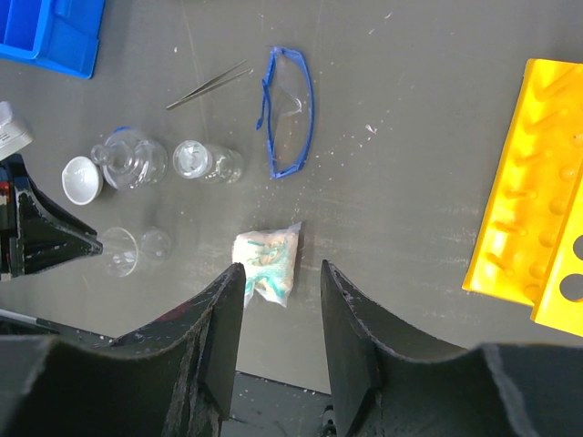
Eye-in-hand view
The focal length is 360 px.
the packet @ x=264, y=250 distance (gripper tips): 26.0cm
